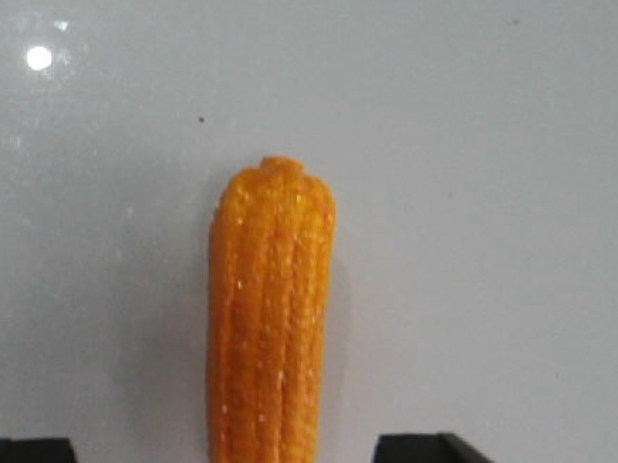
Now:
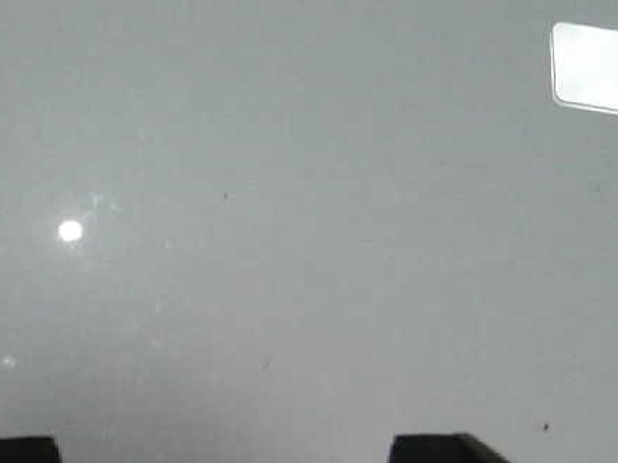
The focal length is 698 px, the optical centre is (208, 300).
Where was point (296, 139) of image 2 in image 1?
[296, 21]
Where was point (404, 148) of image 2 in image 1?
[457, 16]
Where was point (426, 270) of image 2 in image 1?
[498, 213]
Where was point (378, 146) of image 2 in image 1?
[419, 18]
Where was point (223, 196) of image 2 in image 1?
[198, 129]
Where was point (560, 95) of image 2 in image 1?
out of view
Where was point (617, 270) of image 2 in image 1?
out of view
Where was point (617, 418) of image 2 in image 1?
out of view
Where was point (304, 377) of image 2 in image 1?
[336, 396]
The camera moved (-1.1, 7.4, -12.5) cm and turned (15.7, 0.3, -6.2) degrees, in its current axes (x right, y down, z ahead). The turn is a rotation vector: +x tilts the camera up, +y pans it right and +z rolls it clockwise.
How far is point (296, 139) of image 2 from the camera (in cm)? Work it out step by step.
In image 1: (296, 21)
Lens distortion: small
With the camera's turn undone = (296, 21) rotated by (-15.7, -0.3, 6.2) degrees = (304, 235)
Disparity in y = 235 - 139 = 96 px
Pixels from centre = 235 - 300 = -65 px
Depth = (focal length · move down - pixels from centre · move ahead) / disparity = (698 · 7.4 - (-65) · (-12.5)) / 96 = (5165.2 - 812.5) / 96 = 4352.7 / 96 = 45.3 cm
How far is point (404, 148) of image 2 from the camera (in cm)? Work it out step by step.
In image 1: (457, 16)
Lens distortion: small
With the camera's turn undone = (457, 16) rotated by (-15.7, -0.3, 6.2) degrees = (455, 247)
Disparity in y = 247 - 148 = 99 px
Pixels from centre = 247 - 300 = -53 px
Depth = (focal length · move down - pixels from centre · move ahead) / disparity = (698 · 7.4 - (-53) · (-12.5)) / 99 = (5165.2 - 662.5) / 99 = 4502.7 / 99 = 45.5 cm
